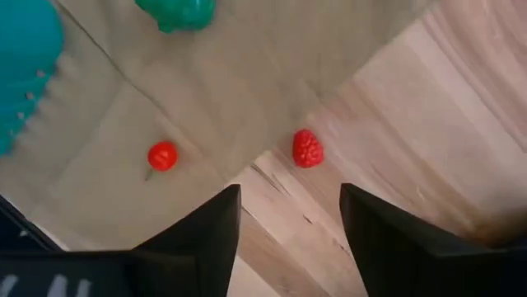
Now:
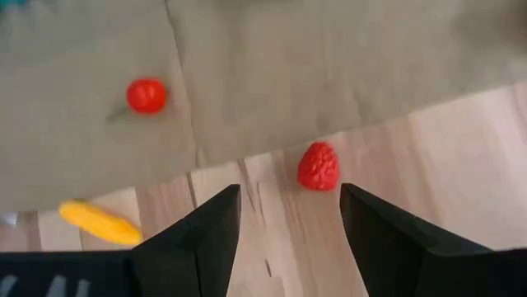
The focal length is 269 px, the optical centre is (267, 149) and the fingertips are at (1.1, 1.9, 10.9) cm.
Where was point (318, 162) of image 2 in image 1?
[304, 150]
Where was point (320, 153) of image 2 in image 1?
[303, 142]
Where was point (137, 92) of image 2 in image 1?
[156, 159]
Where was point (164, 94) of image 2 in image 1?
[174, 149]
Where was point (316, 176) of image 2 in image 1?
[307, 160]
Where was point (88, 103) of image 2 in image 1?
[124, 176]
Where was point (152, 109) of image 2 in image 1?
[171, 164]
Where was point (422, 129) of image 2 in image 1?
[367, 83]
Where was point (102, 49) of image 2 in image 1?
[107, 136]
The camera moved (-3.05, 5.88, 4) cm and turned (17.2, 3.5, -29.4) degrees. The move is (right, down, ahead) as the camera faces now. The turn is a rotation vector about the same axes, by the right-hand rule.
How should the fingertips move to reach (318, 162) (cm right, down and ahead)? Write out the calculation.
Match in image 1: (304, 150)
Lens distortion: small
With the camera's turn undone = (304, 150) rotated by (-17.2, -3.5, 29.4) degrees = (263, 245)
Shift in y = 245 − 162 = 83 px
Pixels from centre = 245 − 149 = 96 px
Depth = (focal length × move down − pixels from centre × move ahead) / shift = (269 × 5.88 − 96 × 4) / 83 = (1581.72 − 384) / 83 = 1197.72 / 83 = 14.4 cm
Right of the camera = (x − centre x) × depth / focal length = (318 − 267) × 14.4 / 269 = 2.7 cm
Down from the camera = (y − centre y) × depth / focal length = (162 − 149) × 14.4 / 269 = 0.7 cm
From the fingertips = (right, down, depth) − fingertips = (2.7, 0.7, 14.4) − (1.1, 1.9, 10.9) = (1.6, -1.2, 3.5) cm
Between the fingers? no
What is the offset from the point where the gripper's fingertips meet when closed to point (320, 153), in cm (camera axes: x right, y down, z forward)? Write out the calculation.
Match in image 1: (303, 142)
Lens distortion: small
With the camera's turn undone = (303, 142) rotated by (-17.2, -3.5, 29.4) degrees = (266, 236)
Shift in y = 236 − 153 = 83 px
Pixels from centre = 236 − 149 = 87 px
Depth = (focal length × move down − pixels from centre × move ahead) / shift = (269 × 5.88 − 87 × 4) / 83 = (1581.72 − 348) / 83 = 1233.72 / 83 = 14.9 cm
Right of the camera = (x − centre x) × depth / focal length = (320 − 267) × 14.9 / 269 = 2.9 cm
Down from the camera = (y − centre y) × depth / focal length = (153 − 149) × 14.9 / 269 = 0.2 cm
From the fingertips = (right, down, depth) − fingertips = (2.9, 0.2, 14.9) − (1.1, 1.9, 10.9) = (1.8, -1.7, 4.0) cm
Between the fingers? no
